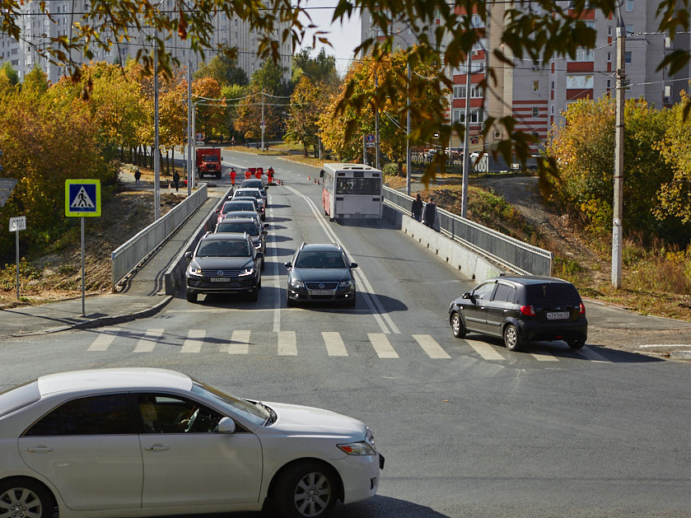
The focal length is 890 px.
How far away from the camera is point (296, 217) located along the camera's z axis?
5413 centimetres

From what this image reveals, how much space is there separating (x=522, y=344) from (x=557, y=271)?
21.0 meters

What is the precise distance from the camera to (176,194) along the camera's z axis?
6226 cm

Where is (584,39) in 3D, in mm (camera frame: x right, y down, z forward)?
(1427, -1315, 5403)

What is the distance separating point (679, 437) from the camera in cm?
1116

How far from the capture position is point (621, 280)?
2875 centimetres

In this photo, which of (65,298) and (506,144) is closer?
(506,144)

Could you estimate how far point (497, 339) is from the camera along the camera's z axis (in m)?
20.2

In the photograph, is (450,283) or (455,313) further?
(450,283)

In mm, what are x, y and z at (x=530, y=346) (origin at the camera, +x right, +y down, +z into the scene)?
(4067, 1921, 19761)

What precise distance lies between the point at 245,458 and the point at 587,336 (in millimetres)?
14115

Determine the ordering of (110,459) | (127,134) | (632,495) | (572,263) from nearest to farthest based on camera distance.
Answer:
(110,459) → (632,495) → (572,263) → (127,134)

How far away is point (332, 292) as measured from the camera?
24783 mm

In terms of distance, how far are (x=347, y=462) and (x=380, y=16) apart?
12.8 feet

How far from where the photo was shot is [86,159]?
5613 centimetres

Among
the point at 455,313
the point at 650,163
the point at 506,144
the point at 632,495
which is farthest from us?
the point at 650,163

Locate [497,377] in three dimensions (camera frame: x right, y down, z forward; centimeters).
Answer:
(265, 206, 1561)

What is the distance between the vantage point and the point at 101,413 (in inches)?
295

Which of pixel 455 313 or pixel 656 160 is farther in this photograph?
pixel 656 160

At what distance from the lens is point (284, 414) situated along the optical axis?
8.41 meters

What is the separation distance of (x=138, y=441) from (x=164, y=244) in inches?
1188

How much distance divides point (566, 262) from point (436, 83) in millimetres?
38709

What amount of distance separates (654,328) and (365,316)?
284 inches
